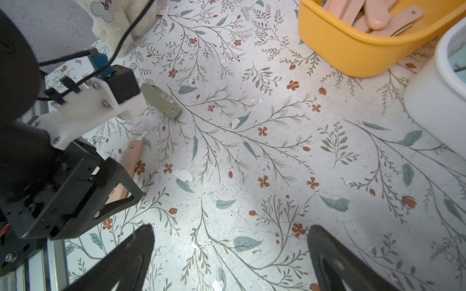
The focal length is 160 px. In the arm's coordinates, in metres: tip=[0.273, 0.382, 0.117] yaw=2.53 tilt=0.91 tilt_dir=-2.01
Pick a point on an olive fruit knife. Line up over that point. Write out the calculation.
Olive fruit knife: pixel (161, 102)
Where the gripper would land: (250, 229)
Gap right in the image: about -0.137 m
Gap up in the image: about 0.173 m
Image right, in the arm's axes = (cos(yaw), sin(yaw)) = (cos(2.53), sin(2.53)) = (-0.819, 0.574)
Image up, in the arm's axes = (-sin(yaw), cos(yaw)) = (-0.574, -0.819)
Move = gap right * image right + gap up * image up = -0.137 * (-0.819, 0.574) + 0.173 * (-0.574, -0.819) = (0.013, -0.220) m
New position = tip + move = (0.273, 0.382) + (0.013, -0.220) = (0.286, 0.162) m
Distance to move = sqrt(0.013^2 + (-0.220)^2) = 0.220 m
Lined up already (within 0.02 m)? 0.220 >= 0.02, so no
